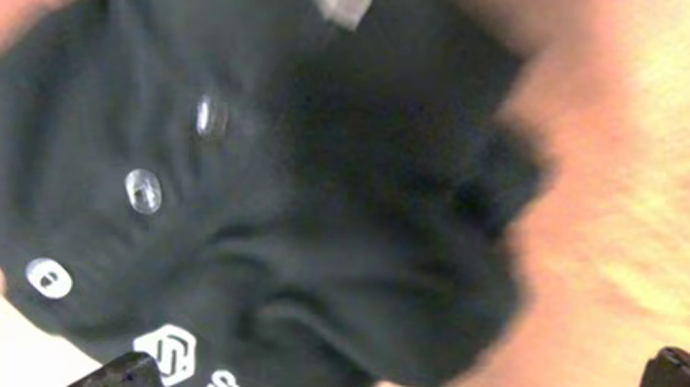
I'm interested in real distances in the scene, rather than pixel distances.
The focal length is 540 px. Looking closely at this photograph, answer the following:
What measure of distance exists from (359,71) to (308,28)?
33 millimetres

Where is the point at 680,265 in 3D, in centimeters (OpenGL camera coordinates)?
(18.2, -3.9, -27.2)

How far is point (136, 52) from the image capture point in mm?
265

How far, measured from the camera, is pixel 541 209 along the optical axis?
27.0cm

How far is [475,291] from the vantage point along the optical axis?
263 millimetres

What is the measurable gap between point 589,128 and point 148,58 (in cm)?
22.5

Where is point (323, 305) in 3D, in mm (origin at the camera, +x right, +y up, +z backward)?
(-9, -52, -256)

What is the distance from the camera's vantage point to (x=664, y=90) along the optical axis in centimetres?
27.7

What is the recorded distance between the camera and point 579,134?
273 mm

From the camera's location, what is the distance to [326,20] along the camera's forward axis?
0.27 metres

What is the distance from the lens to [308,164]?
0.858ft

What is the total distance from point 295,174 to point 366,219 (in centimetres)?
4.0

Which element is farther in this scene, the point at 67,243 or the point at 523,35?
the point at 523,35

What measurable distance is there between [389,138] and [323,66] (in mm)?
48

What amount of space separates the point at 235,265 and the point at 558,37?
0.664 feet

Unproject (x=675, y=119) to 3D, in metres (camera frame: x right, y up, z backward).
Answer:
(0.182, 0.041, -0.276)

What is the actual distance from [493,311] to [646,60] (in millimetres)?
161

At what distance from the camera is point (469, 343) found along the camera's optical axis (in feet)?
0.86

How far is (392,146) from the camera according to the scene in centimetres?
26.6
